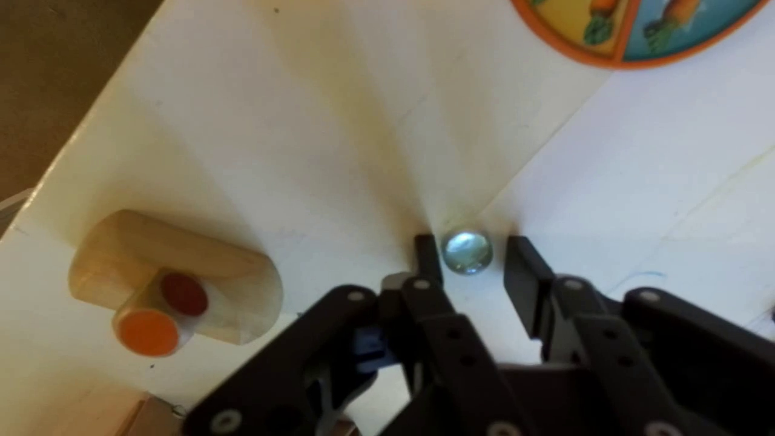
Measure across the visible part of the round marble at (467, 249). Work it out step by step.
True span ~ 1.7 cm
Edges: (467, 231), (467, 274)
Apparent span = 274 - 231 = 43 px
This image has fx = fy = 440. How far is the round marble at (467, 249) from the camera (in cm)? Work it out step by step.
Distance = focal length * true span / apparent span = 440 * 1.7 / 43 = 17.4 cm
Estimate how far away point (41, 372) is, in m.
0.184
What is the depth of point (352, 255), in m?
0.168
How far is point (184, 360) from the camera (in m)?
0.185
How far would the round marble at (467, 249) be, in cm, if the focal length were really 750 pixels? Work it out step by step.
Distance = focal length * true span / apparent span = 750 * 1.7 / 43 = 29.7 cm
